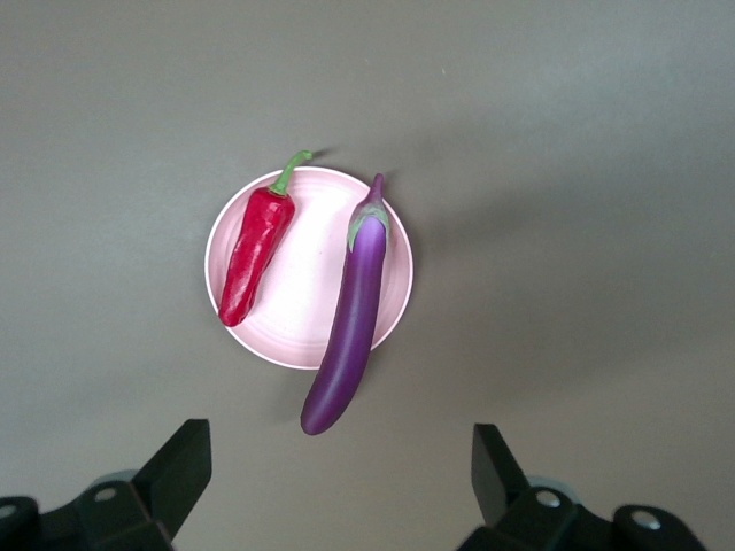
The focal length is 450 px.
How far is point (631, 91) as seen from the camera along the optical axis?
1.390 ft

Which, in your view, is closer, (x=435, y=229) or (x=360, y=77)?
(x=360, y=77)

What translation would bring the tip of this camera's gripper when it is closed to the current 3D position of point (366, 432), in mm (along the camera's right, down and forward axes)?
(6, 106, 328)

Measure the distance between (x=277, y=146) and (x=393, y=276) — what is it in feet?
0.549

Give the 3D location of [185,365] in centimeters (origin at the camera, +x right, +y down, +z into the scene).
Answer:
(-19.5, 9.0, 46.6)

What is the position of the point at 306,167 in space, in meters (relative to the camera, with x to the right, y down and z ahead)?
(-0.062, -0.109, 0.428)

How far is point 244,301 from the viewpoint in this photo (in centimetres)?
41.7

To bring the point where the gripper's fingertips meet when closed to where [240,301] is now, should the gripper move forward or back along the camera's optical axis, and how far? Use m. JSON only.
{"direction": "forward", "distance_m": 0.252}

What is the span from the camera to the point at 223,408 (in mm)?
479

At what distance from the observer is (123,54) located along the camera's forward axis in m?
0.398

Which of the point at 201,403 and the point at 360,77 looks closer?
the point at 360,77

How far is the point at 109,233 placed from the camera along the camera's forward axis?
432 mm

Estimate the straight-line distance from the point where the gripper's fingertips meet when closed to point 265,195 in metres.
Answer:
0.281

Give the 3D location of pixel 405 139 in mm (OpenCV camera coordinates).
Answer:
(33, -135, 426)

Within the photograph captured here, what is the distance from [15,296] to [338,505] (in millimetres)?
407

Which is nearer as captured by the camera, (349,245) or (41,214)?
(349,245)

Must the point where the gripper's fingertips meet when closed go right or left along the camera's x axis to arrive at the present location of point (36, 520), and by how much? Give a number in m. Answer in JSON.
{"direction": "left", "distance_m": 0.064}

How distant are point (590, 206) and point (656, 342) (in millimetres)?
174

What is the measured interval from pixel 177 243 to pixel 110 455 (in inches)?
9.90

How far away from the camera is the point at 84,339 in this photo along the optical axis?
454mm

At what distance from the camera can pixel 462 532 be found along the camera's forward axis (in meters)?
0.527

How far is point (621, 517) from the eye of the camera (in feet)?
0.316

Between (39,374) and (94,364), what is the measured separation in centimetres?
5.9

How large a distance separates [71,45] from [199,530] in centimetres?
51.8

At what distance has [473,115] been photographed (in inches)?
16.66
